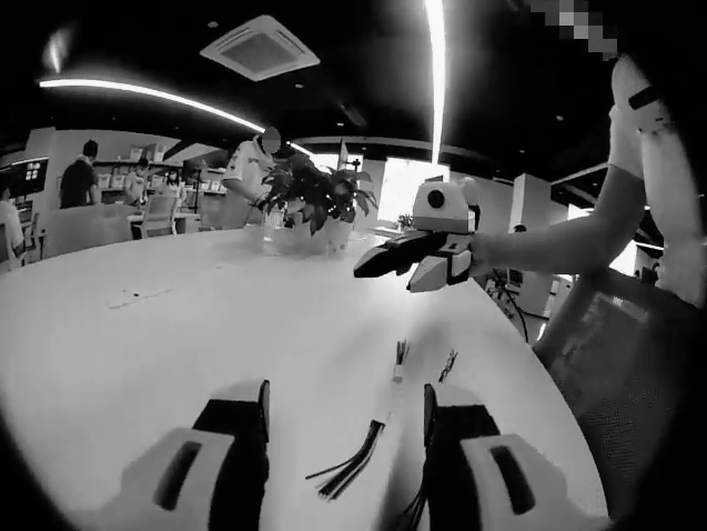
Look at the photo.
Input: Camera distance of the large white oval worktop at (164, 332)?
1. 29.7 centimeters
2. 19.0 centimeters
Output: 2.
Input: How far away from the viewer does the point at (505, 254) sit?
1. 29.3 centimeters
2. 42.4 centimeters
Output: 1.
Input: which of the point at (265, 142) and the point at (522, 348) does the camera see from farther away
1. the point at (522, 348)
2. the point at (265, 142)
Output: 2.
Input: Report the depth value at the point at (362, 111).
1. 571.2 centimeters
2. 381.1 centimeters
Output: 2.
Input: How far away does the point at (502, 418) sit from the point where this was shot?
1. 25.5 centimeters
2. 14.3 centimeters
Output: 2.
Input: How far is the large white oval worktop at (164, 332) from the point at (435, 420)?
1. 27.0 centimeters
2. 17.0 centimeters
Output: 1.
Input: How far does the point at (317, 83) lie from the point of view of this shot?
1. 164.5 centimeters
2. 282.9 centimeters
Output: 2.
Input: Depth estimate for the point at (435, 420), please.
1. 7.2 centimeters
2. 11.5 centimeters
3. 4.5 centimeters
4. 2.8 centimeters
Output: 1.
